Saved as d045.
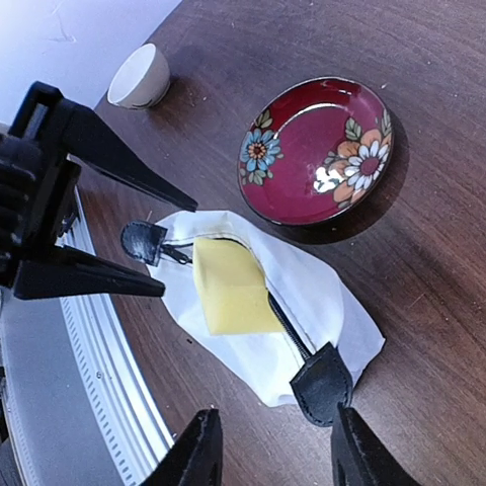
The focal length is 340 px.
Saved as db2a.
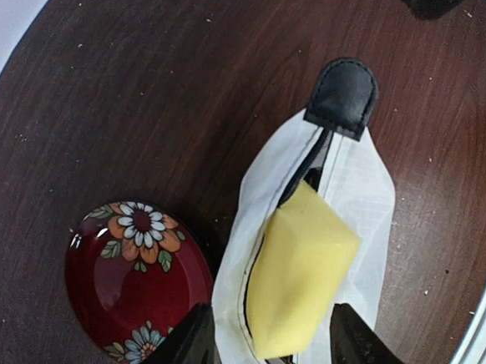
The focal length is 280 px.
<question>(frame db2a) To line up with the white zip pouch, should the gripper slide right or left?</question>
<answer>Right</answer>
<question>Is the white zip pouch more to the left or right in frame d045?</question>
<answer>Right</answer>
